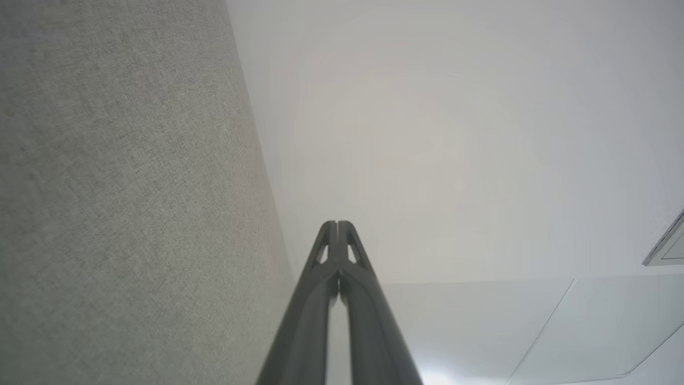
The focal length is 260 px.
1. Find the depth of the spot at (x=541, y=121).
0.476 meters
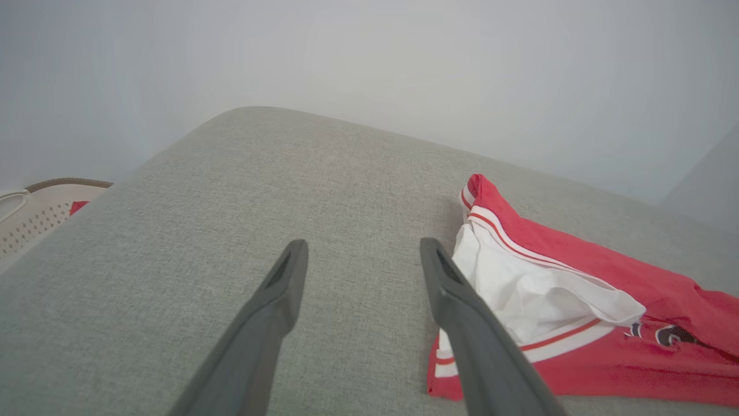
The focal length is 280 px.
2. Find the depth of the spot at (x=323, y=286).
0.225 meters
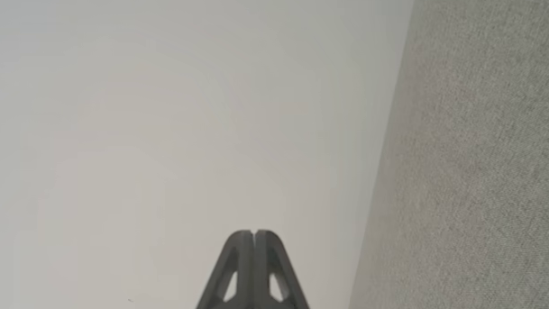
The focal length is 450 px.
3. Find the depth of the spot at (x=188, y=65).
0.537 meters
